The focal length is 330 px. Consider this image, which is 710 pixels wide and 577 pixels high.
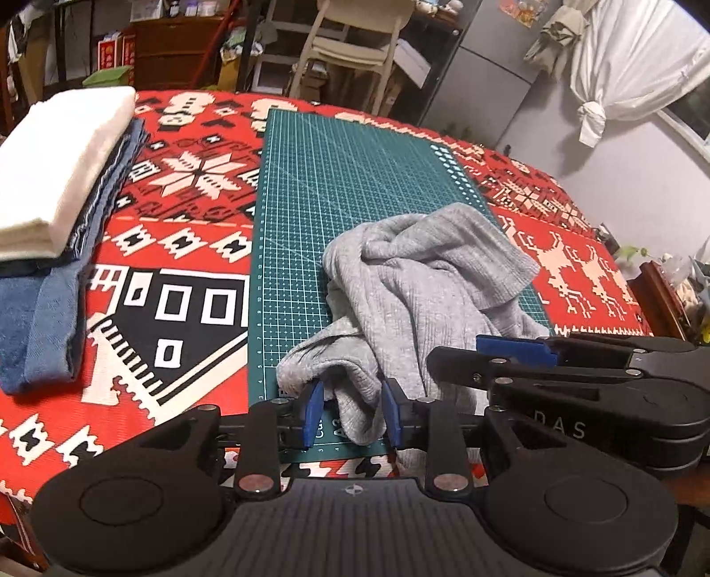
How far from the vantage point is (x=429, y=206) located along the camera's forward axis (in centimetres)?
36.0

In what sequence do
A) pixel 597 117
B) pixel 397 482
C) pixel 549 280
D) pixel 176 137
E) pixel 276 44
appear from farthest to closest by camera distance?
pixel 276 44, pixel 597 117, pixel 549 280, pixel 176 137, pixel 397 482

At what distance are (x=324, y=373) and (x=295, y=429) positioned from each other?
7.9 cm

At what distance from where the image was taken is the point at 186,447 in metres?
0.067

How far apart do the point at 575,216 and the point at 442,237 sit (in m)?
0.510

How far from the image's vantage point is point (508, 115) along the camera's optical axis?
1.467 meters

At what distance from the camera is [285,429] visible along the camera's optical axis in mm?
97

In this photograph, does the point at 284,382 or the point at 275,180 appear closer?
the point at 284,382

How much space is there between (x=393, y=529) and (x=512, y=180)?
0.603 m

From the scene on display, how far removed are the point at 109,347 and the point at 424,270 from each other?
0.211 meters

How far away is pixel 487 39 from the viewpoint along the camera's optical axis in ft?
3.558

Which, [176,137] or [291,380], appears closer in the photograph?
[291,380]

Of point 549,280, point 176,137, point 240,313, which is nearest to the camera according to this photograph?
point 240,313

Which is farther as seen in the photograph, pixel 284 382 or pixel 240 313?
pixel 240 313

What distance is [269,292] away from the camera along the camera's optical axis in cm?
22.9

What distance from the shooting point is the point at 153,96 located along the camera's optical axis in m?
0.357

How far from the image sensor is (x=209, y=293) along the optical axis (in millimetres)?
215

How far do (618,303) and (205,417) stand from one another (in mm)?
565

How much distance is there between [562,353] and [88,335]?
0.284 meters

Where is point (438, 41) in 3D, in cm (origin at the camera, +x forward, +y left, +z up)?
(120.4, -41.1, 133.5)

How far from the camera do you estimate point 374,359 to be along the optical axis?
0.550 ft

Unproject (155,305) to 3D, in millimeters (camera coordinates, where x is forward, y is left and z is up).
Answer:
(196, 136, 4)

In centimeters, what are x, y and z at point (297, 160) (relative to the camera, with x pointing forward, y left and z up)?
(33.7, 6.5, 16.7)
